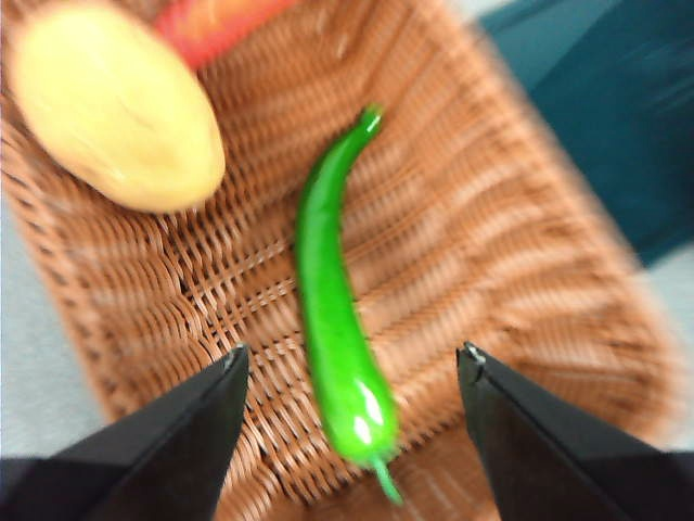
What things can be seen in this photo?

Brown basket, long green item, rounded yellow item, red item, dark teal object, black gripper jaws

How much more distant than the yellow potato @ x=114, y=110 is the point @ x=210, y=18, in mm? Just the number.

43

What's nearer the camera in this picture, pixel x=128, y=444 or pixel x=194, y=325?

pixel x=128, y=444

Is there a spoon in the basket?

No, there is no spoon to be seen in the basket.

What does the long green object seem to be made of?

It seems to be made of shiny plastic.

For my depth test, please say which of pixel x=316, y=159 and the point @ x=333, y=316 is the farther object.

pixel x=316, y=159

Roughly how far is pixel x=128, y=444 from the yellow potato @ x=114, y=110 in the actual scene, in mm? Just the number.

148

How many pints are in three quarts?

Six pints

